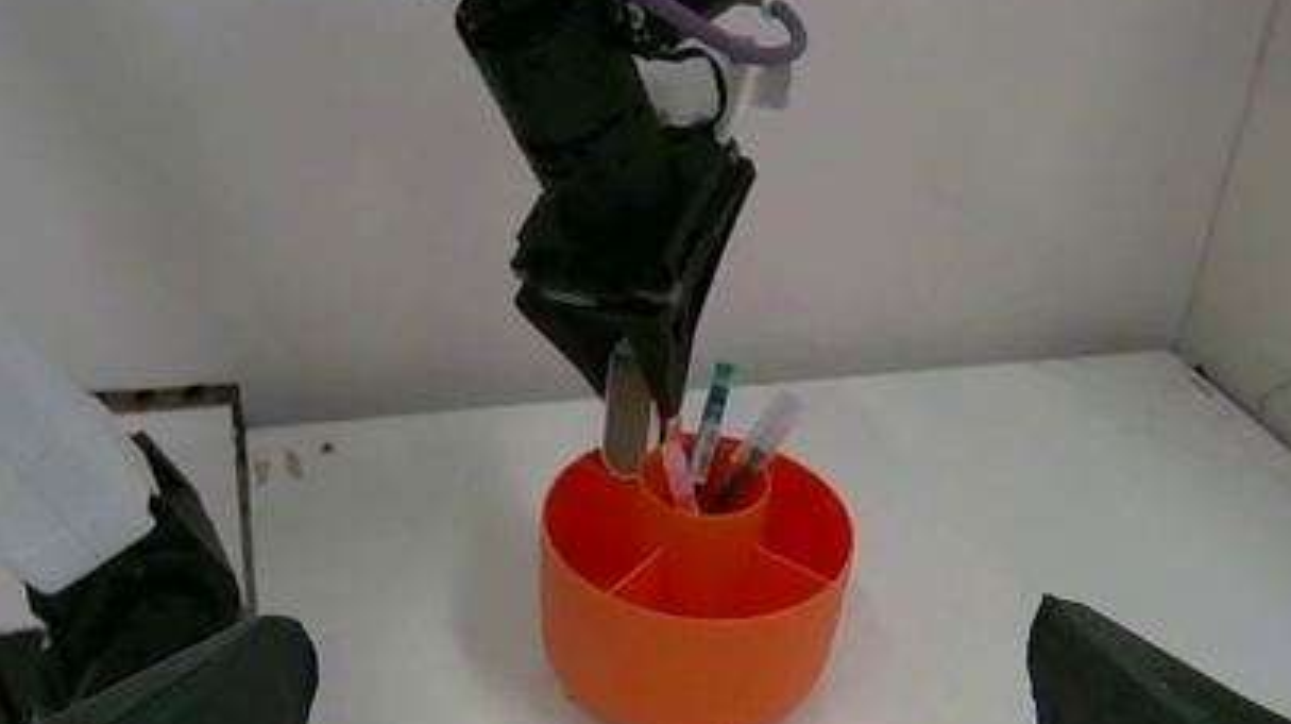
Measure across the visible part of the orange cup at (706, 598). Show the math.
Actual span ~ 13.6 cm
Edges: (543, 598), (843, 598)
Apparent span = 843 - 543 = 300 px
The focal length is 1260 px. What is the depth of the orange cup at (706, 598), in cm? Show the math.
Distance = focal length * actual span / apparent span = 1260 * 13.6 / 300 = 57.1 cm
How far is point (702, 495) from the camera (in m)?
0.595
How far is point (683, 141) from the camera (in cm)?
52.4
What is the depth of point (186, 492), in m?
0.511
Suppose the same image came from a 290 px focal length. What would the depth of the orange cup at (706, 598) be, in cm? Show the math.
Distance = focal length * actual span / apparent span = 290 * 13.6 / 300 = 13.1 cm
